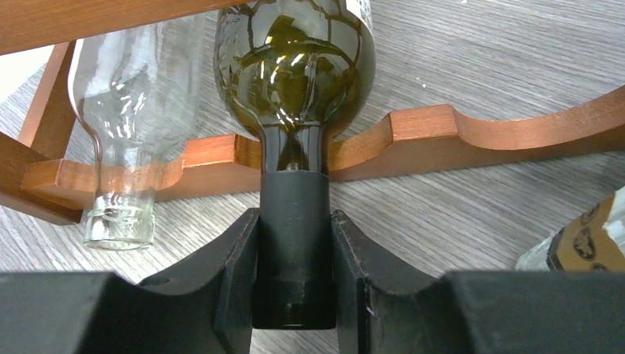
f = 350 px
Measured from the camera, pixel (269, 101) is 13.1 cm away.
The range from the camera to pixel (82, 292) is 3.4 cm.
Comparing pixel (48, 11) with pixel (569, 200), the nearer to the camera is pixel (48, 11).
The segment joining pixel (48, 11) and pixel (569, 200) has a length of 21.2 cm.
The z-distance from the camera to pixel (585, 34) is 19.8 cm.
